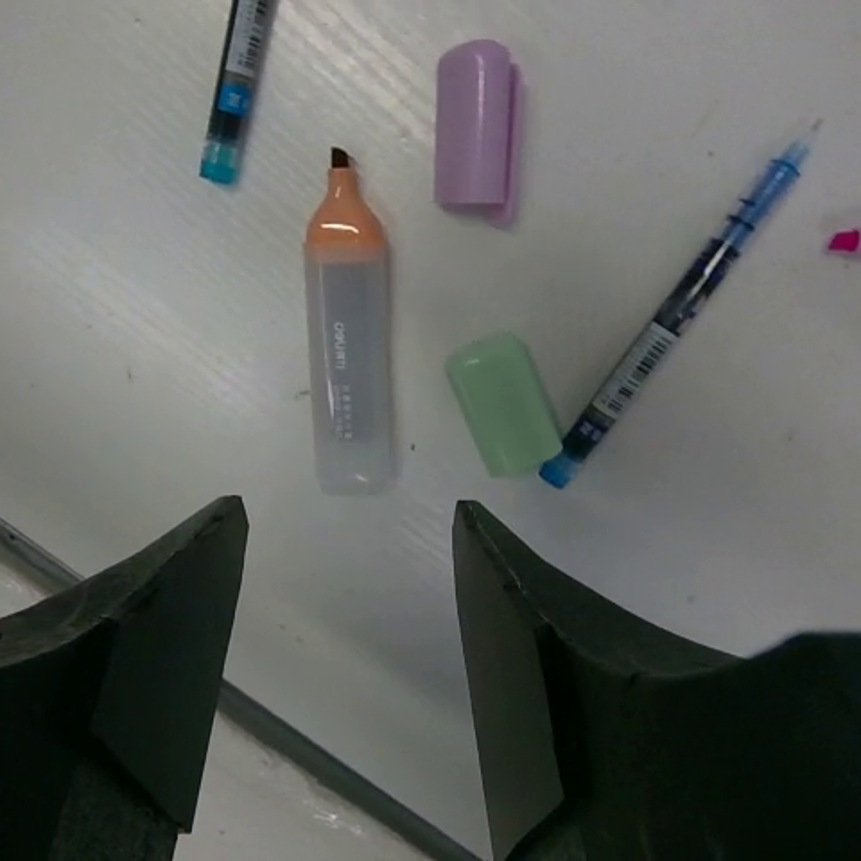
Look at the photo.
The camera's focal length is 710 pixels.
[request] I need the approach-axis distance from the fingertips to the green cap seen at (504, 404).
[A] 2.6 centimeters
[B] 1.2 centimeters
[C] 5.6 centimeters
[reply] [C]
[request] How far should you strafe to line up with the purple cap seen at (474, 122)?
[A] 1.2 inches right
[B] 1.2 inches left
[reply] [A]
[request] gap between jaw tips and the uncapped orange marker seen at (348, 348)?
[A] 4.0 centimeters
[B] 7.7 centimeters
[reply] [B]
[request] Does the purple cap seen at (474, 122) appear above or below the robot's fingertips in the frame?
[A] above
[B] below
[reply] [A]
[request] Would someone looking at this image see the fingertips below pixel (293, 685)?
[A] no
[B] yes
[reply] [A]
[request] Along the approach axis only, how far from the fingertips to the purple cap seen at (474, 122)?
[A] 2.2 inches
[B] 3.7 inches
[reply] [B]
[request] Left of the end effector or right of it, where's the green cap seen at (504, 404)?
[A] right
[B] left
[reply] [A]
